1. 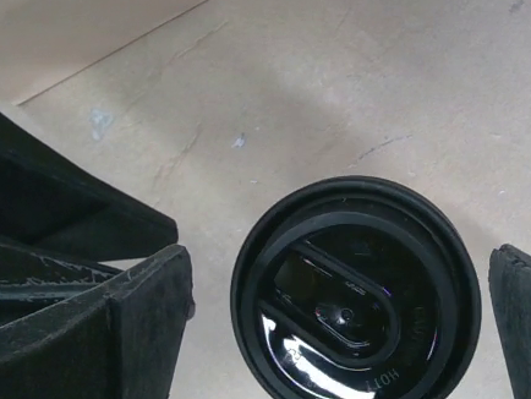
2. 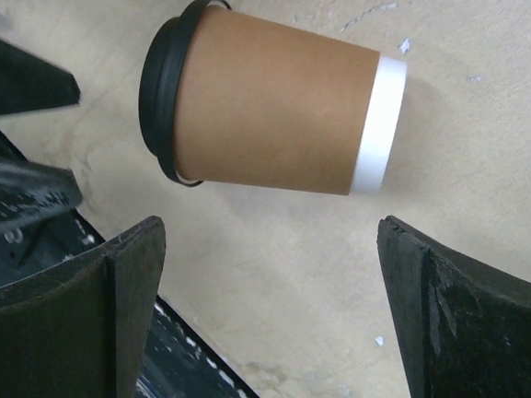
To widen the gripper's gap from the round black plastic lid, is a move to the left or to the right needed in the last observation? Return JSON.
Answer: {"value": "right"}
